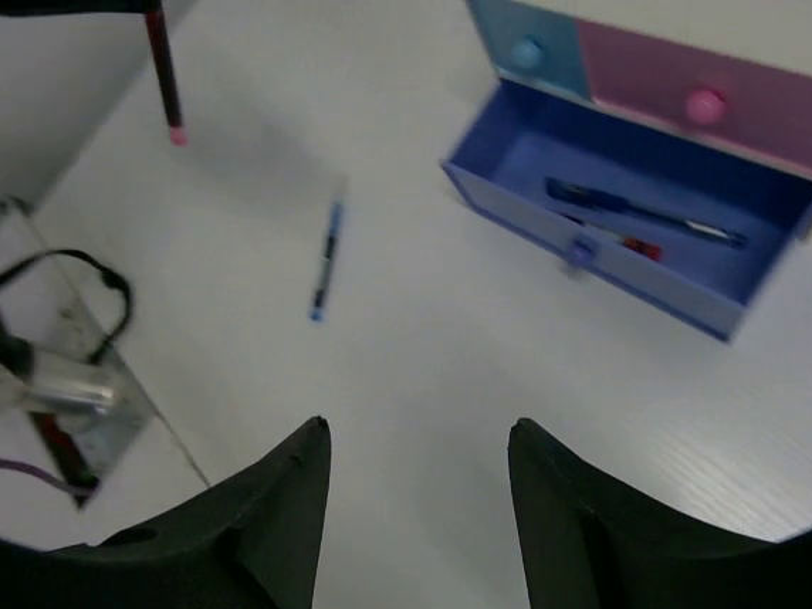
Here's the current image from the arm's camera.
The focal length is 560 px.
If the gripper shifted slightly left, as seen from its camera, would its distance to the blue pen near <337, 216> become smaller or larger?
smaller

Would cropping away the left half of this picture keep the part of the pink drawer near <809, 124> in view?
yes

